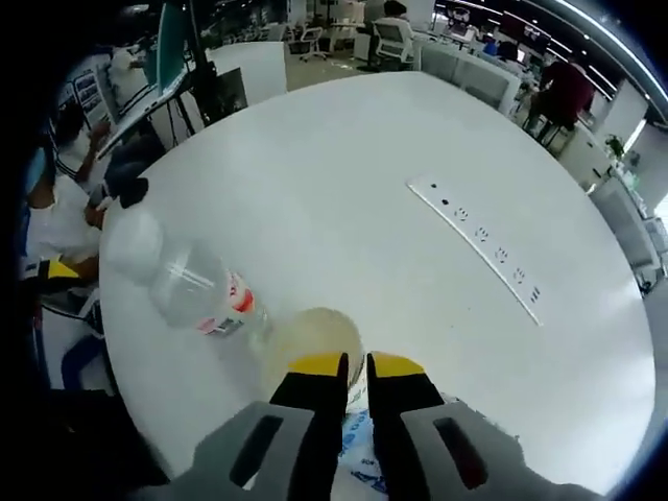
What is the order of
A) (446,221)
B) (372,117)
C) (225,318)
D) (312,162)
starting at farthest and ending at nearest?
(372,117), (312,162), (446,221), (225,318)

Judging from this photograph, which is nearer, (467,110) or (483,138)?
(483,138)

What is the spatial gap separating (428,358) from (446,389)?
1.77 inches

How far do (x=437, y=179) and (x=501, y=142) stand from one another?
324 mm

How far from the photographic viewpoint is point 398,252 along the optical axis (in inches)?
10.47

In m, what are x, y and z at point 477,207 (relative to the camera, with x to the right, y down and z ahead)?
(0.202, -0.077, 0.310)

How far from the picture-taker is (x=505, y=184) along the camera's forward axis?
34.7cm

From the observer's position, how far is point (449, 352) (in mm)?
214

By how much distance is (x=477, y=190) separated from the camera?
0.33 metres

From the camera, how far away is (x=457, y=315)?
233 millimetres

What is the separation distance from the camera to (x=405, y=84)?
1.806 ft

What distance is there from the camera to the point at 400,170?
333 millimetres

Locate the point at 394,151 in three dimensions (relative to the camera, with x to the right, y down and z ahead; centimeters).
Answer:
(7.4, -18.2, 35.5)

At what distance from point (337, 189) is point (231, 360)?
26.3 cm

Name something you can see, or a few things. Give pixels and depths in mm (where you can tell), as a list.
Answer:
- inset socket strip [480,242]: 280 mm
- bottle [190,288]
- cup [308,336]
- white round table [343,157]: 340 mm

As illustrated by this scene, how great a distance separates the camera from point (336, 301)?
236 mm

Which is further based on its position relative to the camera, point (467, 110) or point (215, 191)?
point (467, 110)

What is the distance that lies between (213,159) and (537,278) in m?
0.61
